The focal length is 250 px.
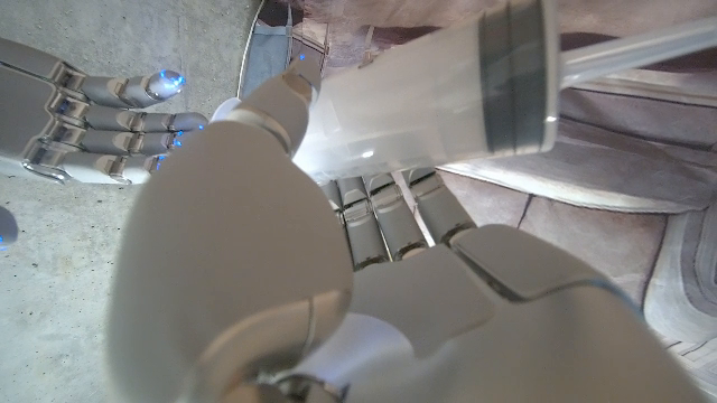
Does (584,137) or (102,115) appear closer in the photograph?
(102,115)

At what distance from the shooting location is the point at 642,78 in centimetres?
36.0

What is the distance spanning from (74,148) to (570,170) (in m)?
0.589

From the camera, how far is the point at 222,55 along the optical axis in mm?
811

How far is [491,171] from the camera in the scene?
0.445 m

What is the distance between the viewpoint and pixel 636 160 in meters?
0.369

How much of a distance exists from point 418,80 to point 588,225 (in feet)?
1.500

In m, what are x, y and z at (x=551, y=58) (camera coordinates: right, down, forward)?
(0.062, -0.042, 0.078)

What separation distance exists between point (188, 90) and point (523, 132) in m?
0.938

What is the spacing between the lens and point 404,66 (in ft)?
0.328

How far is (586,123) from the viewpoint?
39.1cm

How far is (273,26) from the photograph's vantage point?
0.771 meters

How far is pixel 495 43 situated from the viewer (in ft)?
0.275

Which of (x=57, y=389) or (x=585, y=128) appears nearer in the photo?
(x=585, y=128)

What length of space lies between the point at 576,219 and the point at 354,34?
0.573 m

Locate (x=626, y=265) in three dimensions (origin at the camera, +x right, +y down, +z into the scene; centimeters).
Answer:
(41.0, 8.1, 37.6)

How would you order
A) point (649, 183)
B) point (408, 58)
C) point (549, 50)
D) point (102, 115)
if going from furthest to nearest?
1. point (649, 183)
2. point (102, 115)
3. point (408, 58)
4. point (549, 50)

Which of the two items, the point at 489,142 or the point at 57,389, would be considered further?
the point at 57,389

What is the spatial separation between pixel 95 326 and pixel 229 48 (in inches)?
35.53

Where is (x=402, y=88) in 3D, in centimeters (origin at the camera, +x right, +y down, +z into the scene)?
(2.0, -4.3, 9.9)

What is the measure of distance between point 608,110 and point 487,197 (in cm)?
20.2

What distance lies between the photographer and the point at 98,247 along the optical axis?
718mm

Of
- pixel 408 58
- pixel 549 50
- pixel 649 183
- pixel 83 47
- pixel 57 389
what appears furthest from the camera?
pixel 57 389
